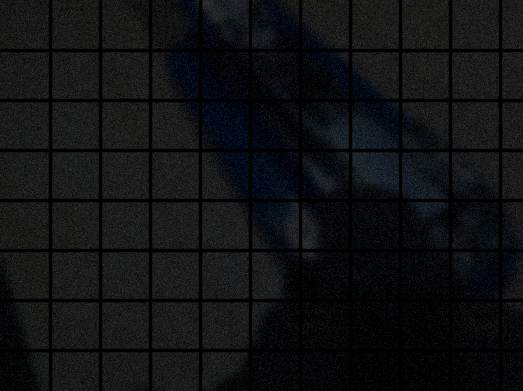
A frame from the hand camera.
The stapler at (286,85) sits 150 millimetres from the camera.
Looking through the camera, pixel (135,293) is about 158 millimetres away.
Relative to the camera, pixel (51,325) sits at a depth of 157 millimetres.
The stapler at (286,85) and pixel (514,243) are 75 millimetres apart.
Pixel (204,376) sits 140 millimetres from the camera.
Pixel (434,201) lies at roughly 119 millimetres from the camera.
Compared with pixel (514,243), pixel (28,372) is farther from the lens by 74 millimetres.
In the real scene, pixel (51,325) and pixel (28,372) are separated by 64 millimetres, point to point.
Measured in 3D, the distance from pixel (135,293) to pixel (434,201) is 88 millimetres.
